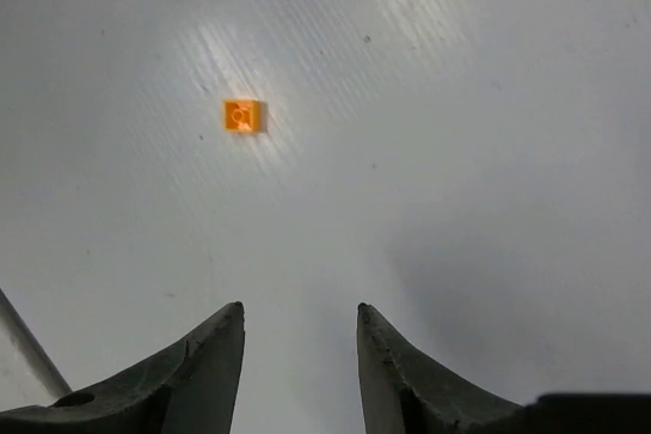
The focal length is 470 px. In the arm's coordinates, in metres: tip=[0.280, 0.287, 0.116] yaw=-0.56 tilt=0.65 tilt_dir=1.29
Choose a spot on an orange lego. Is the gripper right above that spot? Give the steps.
Orange lego: pixel (240, 112)
Where the gripper would land: (349, 243)
Offset right in the picture ≈ -0.054 m
Offset up in the picture ≈ 0.066 m
Picture right, in the arm's axes = (cos(yaw), sin(yaw)) = (cos(-0.56), sin(-0.56)) = (0.847, -0.531)
Picture up, in the arm's axes = (-sin(yaw), cos(yaw)) = (0.531, 0.847)
Move = offset right · picture right + offset up · picture up = -0.054 · (0.847, -0.531) + 0.066 · (0.531, 0.847) = (-0.011, 0.085) m
Goal = tip + move = (0.280, 0.287) + (-0.011, 0.085) = (0.269, 0.372) m
Distance to move = √((-0.011)² + 0.085²) = 0.086 m
Lined up (within 0.02 m)? 0.086 ≥ 0.02, so no
